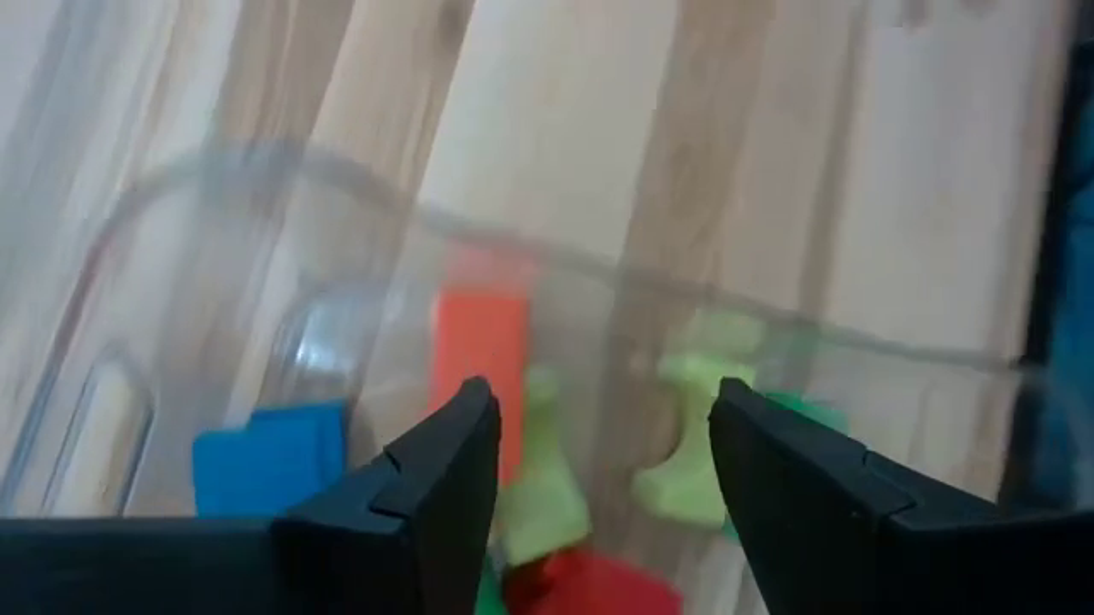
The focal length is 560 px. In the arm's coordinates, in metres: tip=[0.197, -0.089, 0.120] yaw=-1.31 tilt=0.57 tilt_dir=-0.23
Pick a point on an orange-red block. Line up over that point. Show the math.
Orange-red block: pixel (481, 349)
Spot straight below the gripper: (494, 402)
Error right in the picture ≈ -0.010 m
Error up in the picture ≈ 0.019 m
Picture right, in the arm's axes = (cos(yaw), sin(yaw)) = (cos(-1.31), sin(-1.31)) = (0.258, -0.966)
Picture up, in the arm's axes = (-sin(yaw), cos(yaw)) = (0.966, 0.258)
Move = error right · picture right + error up · picture up = -0.010 · (0.258, -0.966) + 0.019 · (0.966, 0.258) = (0.016, 0.015) m
Goal = tip + move = (0.197, -0.089) + (0.016, 0.015) = (0.213, -0.074) m
Distance to move = √(0.016² + 0.015²) = 0.022 m
Lined up already (within 0.02 m)? 0.022 ≥ 0.02, so no
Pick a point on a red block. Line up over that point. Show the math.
Red block: pixel (590, 583)
Spot straight below the gripper: (494, 402)
Error right in the picture ≈ 0.027 m
Error up in the picture ≈ -0.061 m
Picture right, in the arm's axes = (cos(yaw), sin(yaw)) = (cos(-1.31), sin(-1.31)) = (0.258, -0.966)
Picture up, in the arm's axes = (-sin(yaw), cos(yaw)) = (0.966, 0.258)
Move = error right · picture right + error up · picture up = 0.027 · (0.258, -0.966) + (-0.061) · (0.966, 0.258) = (-0.052, -0.042) m
Goal = tip + move = (0.197, -0.089) + (-0.052, -0.042) = (0.145, -0.131) m
Distance to move = √((-0.052)² + (-0.042)²) = 0.067 m
Lined up already (within 0.02 m)? 0.067 ≥ 0.02, so no
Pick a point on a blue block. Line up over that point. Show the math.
Blue block: pixel (267, 462)
Spot straight below the gripper: (494, 402)
Error right in the picture ≈ -0.078 m
Error up in the picture ≈ -0.018 m
Picture right, in the arm's axes = (cos(yaw), sin(yaw)) = (cos(-1.31), sin(-1.31)) = (0.258, -0.966)
Picture up, in the arm's axes = (-sin(yaw), cos(yaw)) = (0.966, 0.258)
Move = error right · picture right + error up · picture up = -0.078 · (0.258, -0.966) + (-0.018) · (0.966, 0.258) = (-0.038, 0.071) m
Goal = tip + move = (0.197, -0.089) + (-0.038, 0.071) = (0.159, -0.018) m
Distance to move = √((-0.038)² + 0.071²) = 0.081 m
Lined up already (within 0.02 m)? 0.081 ≥ 0.02, so no
